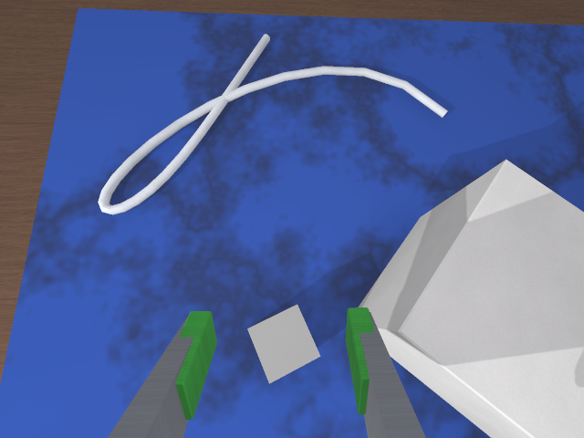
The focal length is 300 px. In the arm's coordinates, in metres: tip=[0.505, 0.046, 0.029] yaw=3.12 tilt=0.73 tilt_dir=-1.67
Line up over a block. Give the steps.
Block: pixel (283, 343)
Going straight down, the gripper lands at: (281, 320)
Offset right in the picture: about 0.001 m
Offset up in the picture: about -0.012 m
Picture right, in the arm's axes = (cos(yaw), sin(yaw)) = (cos(3.12), sin(3.12)) = (-1.000, 0.022)
Picture up, in the arm's axes = (-sin(yaw), cos(yaw)) = (-0.022, -1.000)
Move = offset right * picture right + offset up * picture up = 0.001 * (-1.000, 0.022) + (-0.012) * (-0.022, -1.000) = (-0.001, 0.012) m
New position = tip + move = (0.505, 0.046) + (-0.001, 0.012) = (0.504, 0.058) m
Distance to move = sqrt((-0.001)^2 + 0.012^2) = 0.012 m
Lined up to begin with (within 0.02 m)? 0.012 < 0.02, so yes
